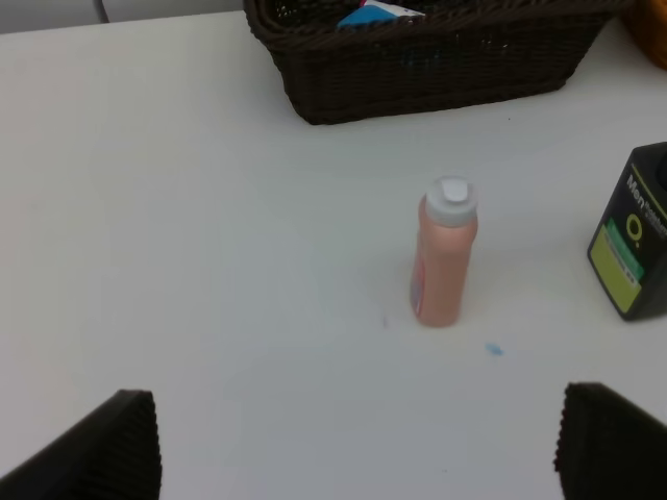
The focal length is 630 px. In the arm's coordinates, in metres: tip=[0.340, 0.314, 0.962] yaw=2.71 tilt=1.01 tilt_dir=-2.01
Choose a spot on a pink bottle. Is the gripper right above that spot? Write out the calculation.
Pink bottle: at (448, 207)
Spot straight below the gripper: below the image
Error right in the image ≈ 0.060 m
Error up in the image ≈ 0.169 m
Image right, in the arm's axes = (cos(yaw), sin(yaw)) = (cos(2.71), sin(2.71)) = (-0.908, 0.418)
Image up, in the arm's axes = (-sin(yaw), cos(yaw)) = (-0.418, -0.908)
Move = error right × image right + error up × image up = 0.060 × (-0.908, 0.418) + 0.169 × (-0.418, -0.908) = (-0.125, -0.128) m
Target = tip + move = (0.340, 0.314) + (-0.125, -0.128) = (0.215, 0.186) m
Distance to move = √((-0.125)² + (-0.128)²) = 0.179 m
Lined up (within 0.02 m)? 0.179 ≥ 0.02, so no
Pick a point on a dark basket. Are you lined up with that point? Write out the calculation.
Dark basket: at (471, 52)
Spot straight below the gripper: below the image
Error right in the image ≈ 0.106 m
Error up in the image ≈ 0.367 m
Image right, in the arm's axes = (cos(yaw), sin(yaw)) = (cos(2.71), sin(2.71)) = (-0.908, 0.418)
Image up, in the arm's axes = (-sin(yaw), cos(yaw)) = (-0.418, -0.908)
Move = error right × image right + error up × image up = 0.106 × (-0.908, 0.418) + 0.367 × (-0.418, -0.908) = (-0.250, -0.289) m
Target = tip + move = (0.340, 0.314) + (-0.250, -0.289) = (0.090, 0.025) m
Distance to move = √((-0.250)² + (-0.289)²) = 0.382 m
Lined up (within 0.02 m)? 0.382 ≥ 0.02, so no
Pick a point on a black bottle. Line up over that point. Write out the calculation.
Black bottle: at (628, 245)
Spot straight below the gripper: below the image
Error right in the image ≈ 0.180 m
Error up in the image ≈ 0.182 m
Image right, in the arm's axes = (cos(yaw), sin(yaw)) = (cos(2.71), sin(2.71)) = (-0.908, 0.418)
Image up, in the arm's axes = (-sin(yaw), cos(yaw)) = (-0.418, -0.908)
Move = error right × image right + error up × image up = 0.180 × (-0.908, 0.418) + 0.182 × (-0.418, -0.908) = (-0.240, -0.090) m
Target = tip + move = (0.340, 0.314) + (-0.240, -0.090) = (0.100, 0.224) m
Distance to move = √((-0.240)² + (-0.090)²) = 0.256 m
Lined up already (within 0.02 m)? 0.256 ≥ 0.02, so no
